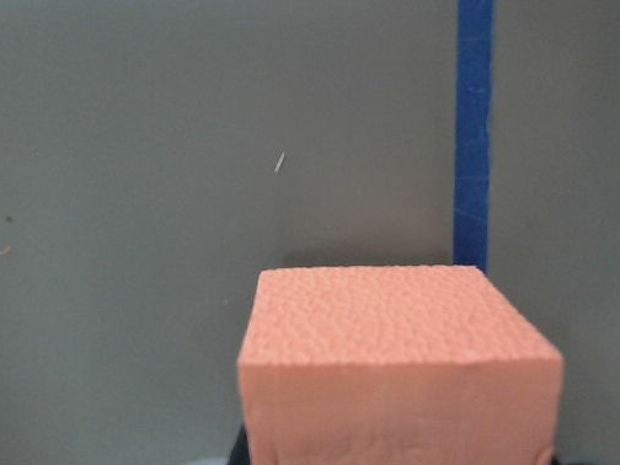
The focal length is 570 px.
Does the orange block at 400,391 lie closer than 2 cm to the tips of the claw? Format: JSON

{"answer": false}

